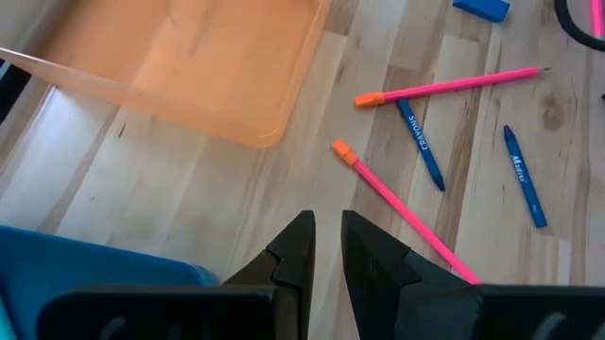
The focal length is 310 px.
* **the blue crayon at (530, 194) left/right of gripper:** Right.
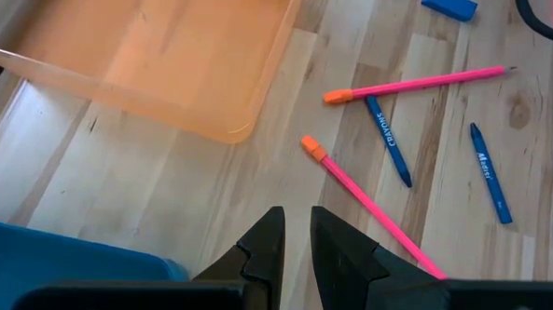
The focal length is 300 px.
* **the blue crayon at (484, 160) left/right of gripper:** Right.
